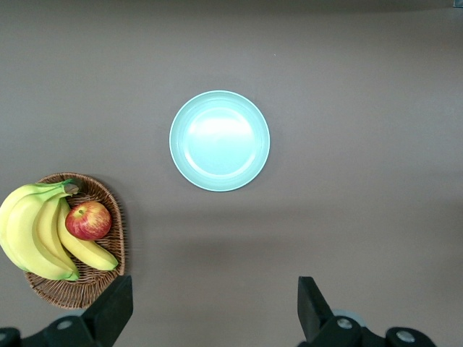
(1) do i go right to grab the red apple? Reply YES or NO.
Solution: NO.
(2) Determine if the end effector, advanced 20 cm along its pointing direction, would still be short of the pale mint plate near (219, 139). Reply YES or NO.
Solution: YES.
(3) Need the vertical delta between the gripper's pointing axis and the pale mint plate in end-effector coordinates. Answer in centimeters. Round it. Digits only. Use signs: + is down.
Solution: -10
